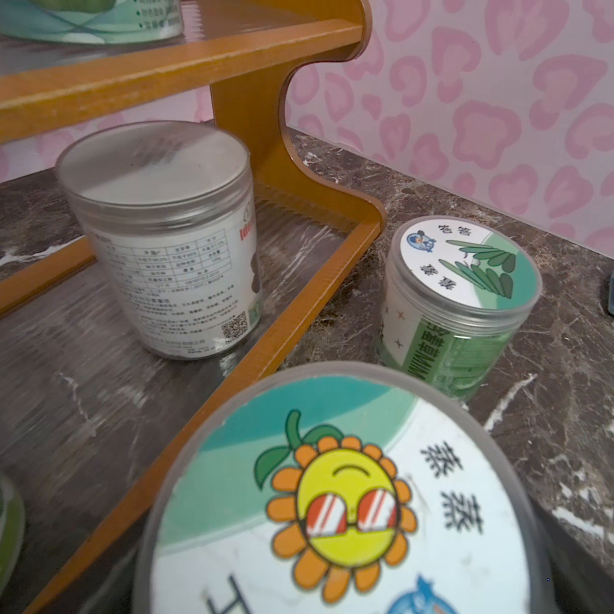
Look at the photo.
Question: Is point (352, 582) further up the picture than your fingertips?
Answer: No.

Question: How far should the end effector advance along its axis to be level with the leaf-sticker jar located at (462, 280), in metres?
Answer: 0.101 metres.

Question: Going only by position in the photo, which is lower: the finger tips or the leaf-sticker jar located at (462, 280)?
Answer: The finger tips.

